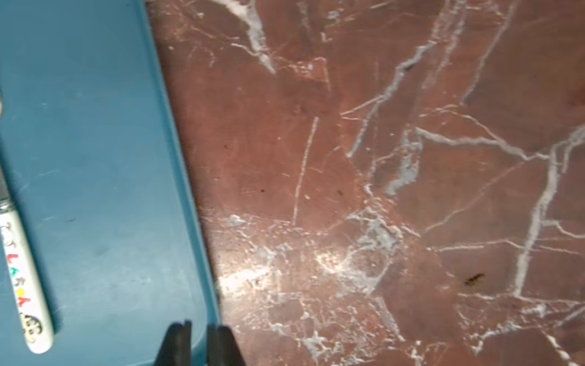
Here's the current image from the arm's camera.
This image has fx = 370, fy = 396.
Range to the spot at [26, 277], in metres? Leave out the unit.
0.190
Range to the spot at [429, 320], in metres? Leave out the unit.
0.261
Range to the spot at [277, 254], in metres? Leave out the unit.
0.234
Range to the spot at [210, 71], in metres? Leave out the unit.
0.202
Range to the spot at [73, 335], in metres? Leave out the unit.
0.216
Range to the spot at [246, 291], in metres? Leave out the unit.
0.236
